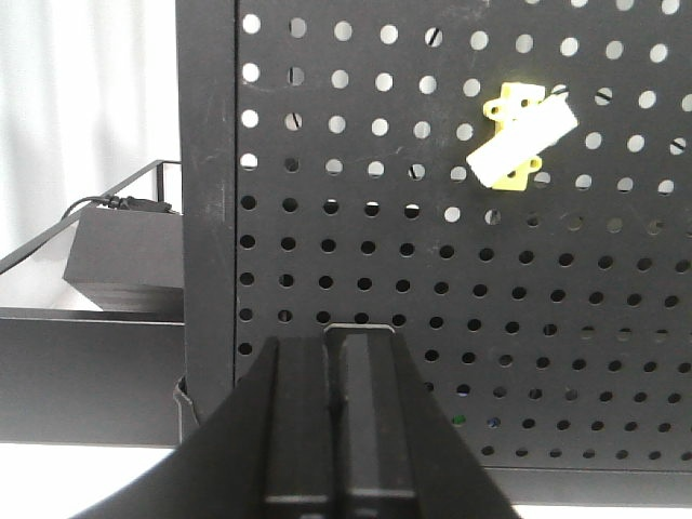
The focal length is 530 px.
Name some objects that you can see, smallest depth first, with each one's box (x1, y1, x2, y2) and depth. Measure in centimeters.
- white rectangular block: [467, 95, 578, 187]; 17.9 cm
- yellow plastic part: [483, 82, 546, 191]; 18.3 cm
- black perforated metal panel: [237, 0, 692, 471]; 22.1 cm

